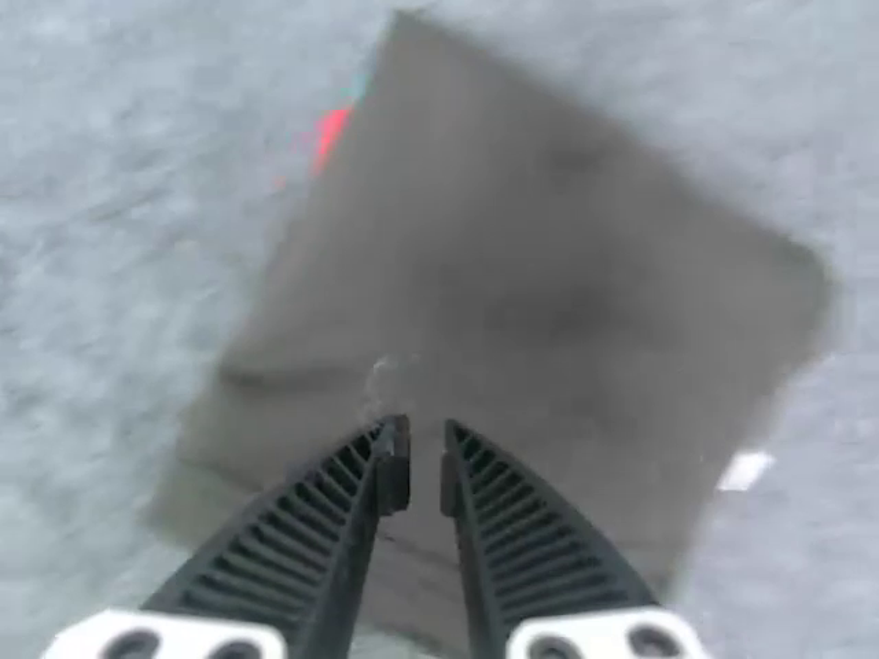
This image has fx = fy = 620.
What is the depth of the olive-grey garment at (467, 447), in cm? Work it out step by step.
True size ≈ 22.2 cm
Endpoints: (376, 623), (630, 134)
Size in the image = √((630 - 376)² + (623 - 134)²) = 551 px
Distance = focal length · true size / size in the image = 620 · 22.2 / 551 = 25.0 cm
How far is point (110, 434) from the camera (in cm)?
21.0
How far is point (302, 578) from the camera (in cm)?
8.6
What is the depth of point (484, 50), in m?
0.250
